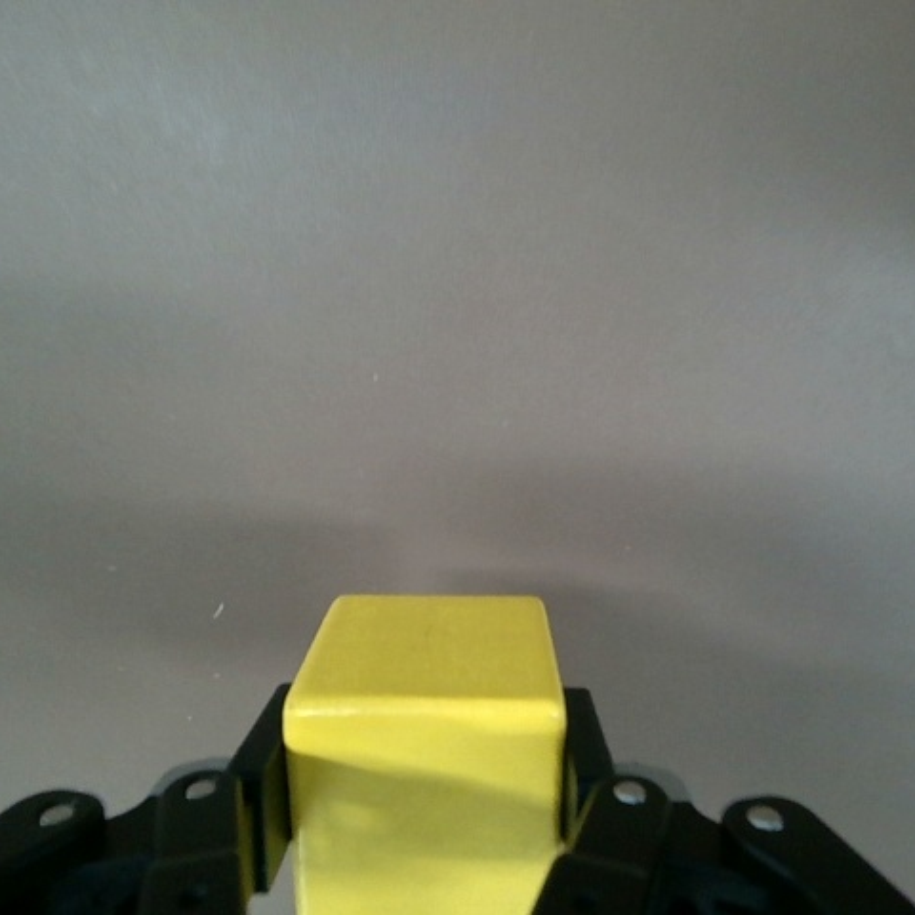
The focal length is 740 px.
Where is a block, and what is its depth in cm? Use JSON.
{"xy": [426, 734], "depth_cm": 12.6}
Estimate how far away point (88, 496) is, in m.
0.256
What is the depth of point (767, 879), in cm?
9.8
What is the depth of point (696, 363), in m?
0.246
